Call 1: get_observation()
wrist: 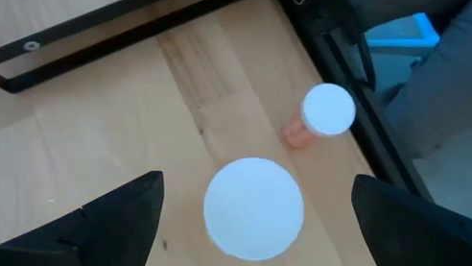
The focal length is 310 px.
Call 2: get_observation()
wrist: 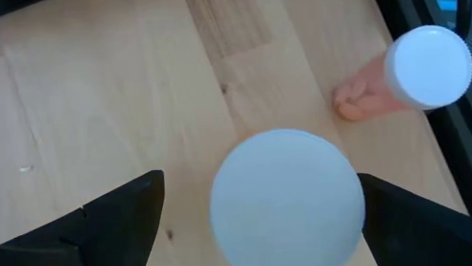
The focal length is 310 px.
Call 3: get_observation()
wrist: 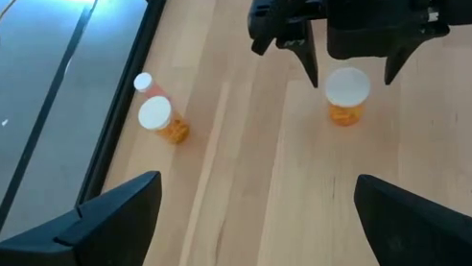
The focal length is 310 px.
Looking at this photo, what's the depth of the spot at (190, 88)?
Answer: ~46.9 cm
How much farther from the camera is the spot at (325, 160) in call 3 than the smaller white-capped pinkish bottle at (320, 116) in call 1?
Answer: 22.4 cm
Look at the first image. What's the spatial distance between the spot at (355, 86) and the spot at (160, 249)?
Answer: ~17.2 cm
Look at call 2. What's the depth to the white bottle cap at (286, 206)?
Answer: ~8.6 cm
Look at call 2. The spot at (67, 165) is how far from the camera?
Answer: ~14.9 cm
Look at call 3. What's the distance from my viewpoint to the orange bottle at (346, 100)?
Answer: ~32.8 cm
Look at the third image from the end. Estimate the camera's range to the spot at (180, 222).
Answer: ~19.7 cm
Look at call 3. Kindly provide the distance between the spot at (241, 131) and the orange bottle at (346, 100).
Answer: ~14.6 cm
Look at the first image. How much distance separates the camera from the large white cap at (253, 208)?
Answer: ~13.7 cm
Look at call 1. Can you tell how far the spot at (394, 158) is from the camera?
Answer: ~21.8 cm
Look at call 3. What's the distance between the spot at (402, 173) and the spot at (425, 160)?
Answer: ~2.9 cm
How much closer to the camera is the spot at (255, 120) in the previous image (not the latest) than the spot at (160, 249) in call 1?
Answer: 3.6 cm
